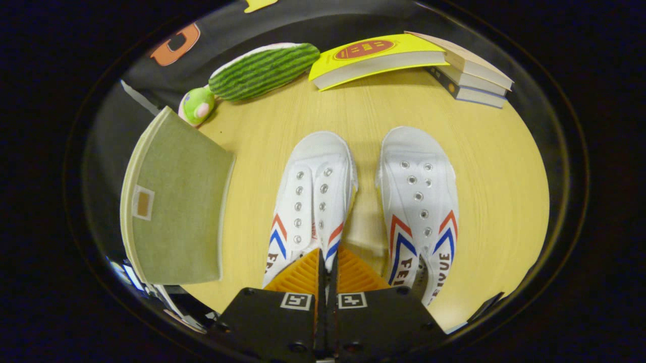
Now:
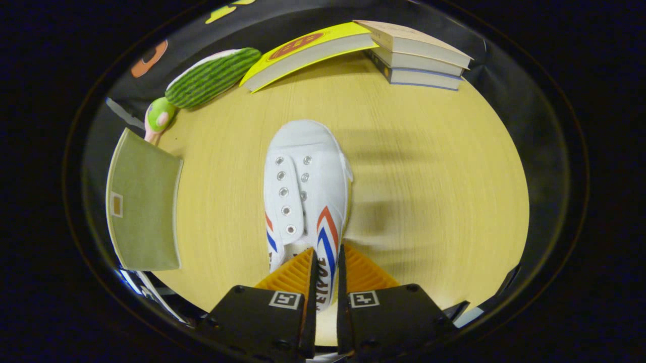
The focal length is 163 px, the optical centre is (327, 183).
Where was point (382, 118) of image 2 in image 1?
[460, 132]
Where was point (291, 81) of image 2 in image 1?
[365, 84]
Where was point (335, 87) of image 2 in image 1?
[411, 96]
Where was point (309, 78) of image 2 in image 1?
[383, 84]
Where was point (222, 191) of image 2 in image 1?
hidden
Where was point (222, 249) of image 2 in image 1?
hidden
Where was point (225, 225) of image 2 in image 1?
hidden
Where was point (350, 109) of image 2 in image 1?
[434, 121]
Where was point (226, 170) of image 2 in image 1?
hidden
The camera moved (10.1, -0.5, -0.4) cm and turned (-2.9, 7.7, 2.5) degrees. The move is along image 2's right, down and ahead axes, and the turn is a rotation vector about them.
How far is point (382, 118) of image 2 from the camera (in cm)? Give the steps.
Same point in image 1: (460, 132)
Lens distortion: too large to triangulate
Depth: about 20.3 cm
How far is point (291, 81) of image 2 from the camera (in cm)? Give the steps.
Same point in image 1: (365, 84)
Lens distortion: too large to triangulate
Depth: about 26.5 cm
